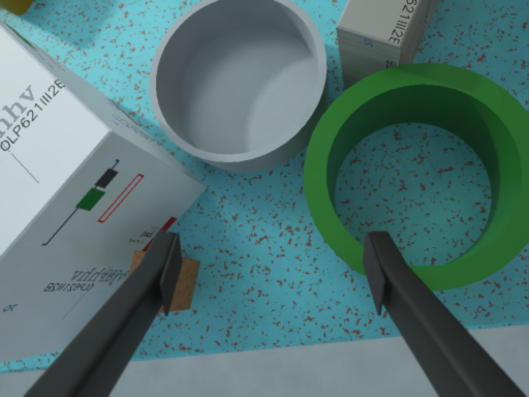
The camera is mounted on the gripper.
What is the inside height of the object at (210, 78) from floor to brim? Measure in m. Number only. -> 0.026
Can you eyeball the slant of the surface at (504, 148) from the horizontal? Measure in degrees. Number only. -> 90
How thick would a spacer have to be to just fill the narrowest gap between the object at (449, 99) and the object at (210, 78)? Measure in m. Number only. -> 0.009
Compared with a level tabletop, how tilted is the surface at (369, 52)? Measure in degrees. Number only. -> 90
